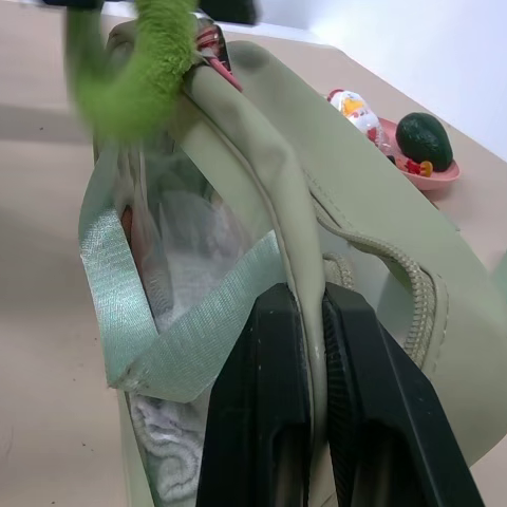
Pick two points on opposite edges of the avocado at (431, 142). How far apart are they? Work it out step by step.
True size ≈ 7.9 cm
Endpoints: (397, 125), (452, 153)
Size in pixels = √((452 − 397)² + (153 − 125)²) = 62 px
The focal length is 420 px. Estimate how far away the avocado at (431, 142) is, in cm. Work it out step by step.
Distance = focal length × true size / size in pixels = 420 × 7.9 / 62 = 53.5 cm
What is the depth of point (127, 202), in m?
0.190
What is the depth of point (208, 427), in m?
0.062
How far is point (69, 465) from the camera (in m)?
0.187
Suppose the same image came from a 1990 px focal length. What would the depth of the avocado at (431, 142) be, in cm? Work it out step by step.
Distance = focal length × true size / size in pixels = 1990 × 7.9 / 62 = 253.6 cm
